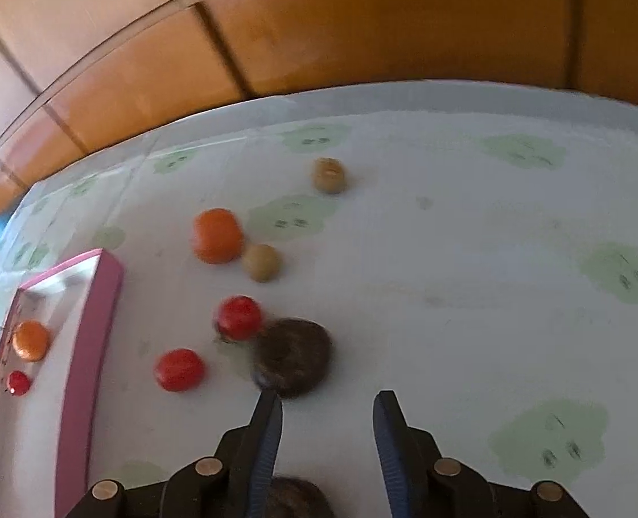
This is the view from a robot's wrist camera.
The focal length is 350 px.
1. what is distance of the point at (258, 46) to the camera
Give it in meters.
The camera is 0.343 meters from the point at (258, 46).
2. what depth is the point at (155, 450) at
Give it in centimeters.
17.8 centimeters, roughly.
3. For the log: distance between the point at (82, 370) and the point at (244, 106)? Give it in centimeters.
Around 32.2 centimeters, point to point.
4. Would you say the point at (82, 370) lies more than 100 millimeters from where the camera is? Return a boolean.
true
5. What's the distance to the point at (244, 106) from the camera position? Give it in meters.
It's 0.378 meters away.
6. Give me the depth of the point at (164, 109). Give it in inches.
Maybe 17.3 inches.
